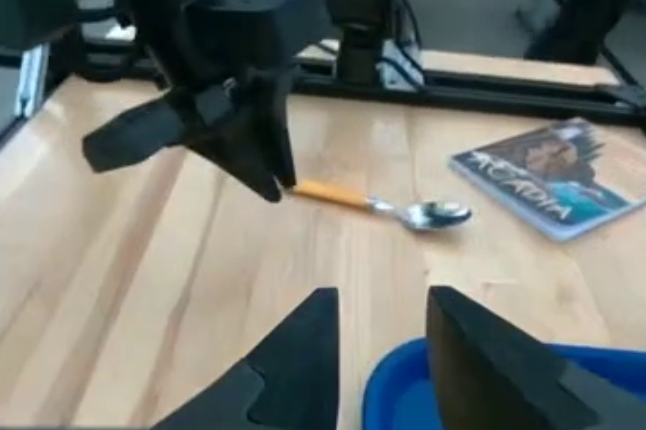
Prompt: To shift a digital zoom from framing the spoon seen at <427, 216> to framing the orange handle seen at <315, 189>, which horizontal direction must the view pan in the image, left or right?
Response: left

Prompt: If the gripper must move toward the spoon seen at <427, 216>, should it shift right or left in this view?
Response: right

